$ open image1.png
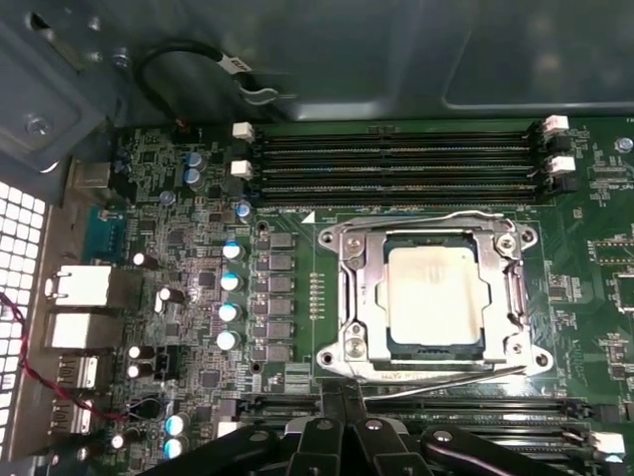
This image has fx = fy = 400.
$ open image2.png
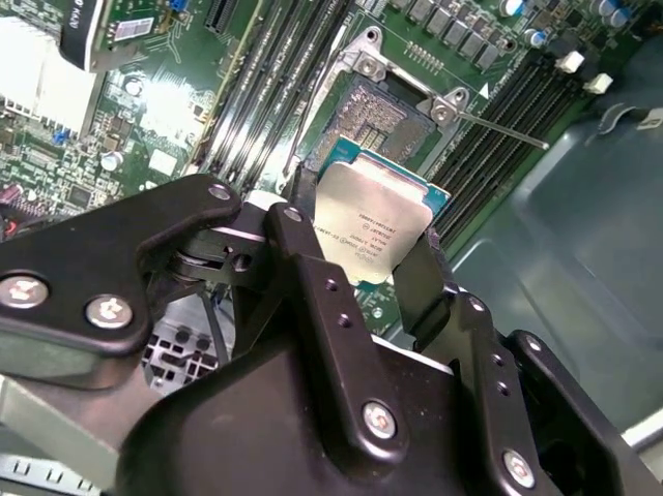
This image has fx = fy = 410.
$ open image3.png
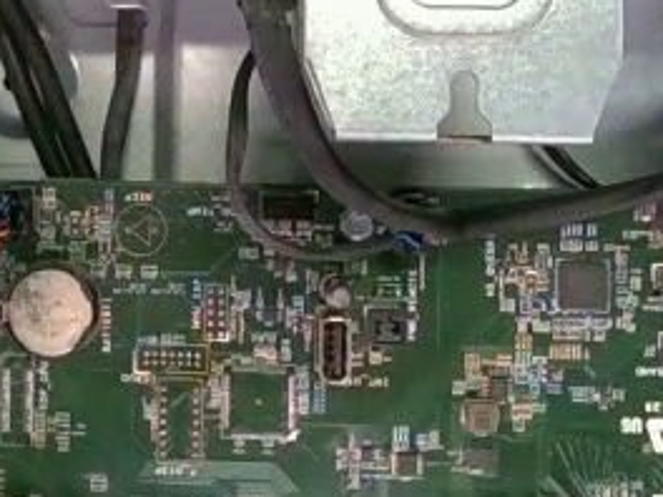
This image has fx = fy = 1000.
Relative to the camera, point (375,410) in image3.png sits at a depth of 9.4 inches.
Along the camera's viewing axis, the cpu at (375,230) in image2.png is 5.9 inches out.
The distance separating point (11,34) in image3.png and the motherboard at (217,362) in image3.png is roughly 3.7 inches.
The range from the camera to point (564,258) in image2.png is 7.6 inches.
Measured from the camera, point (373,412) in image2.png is 2.4 inches away.
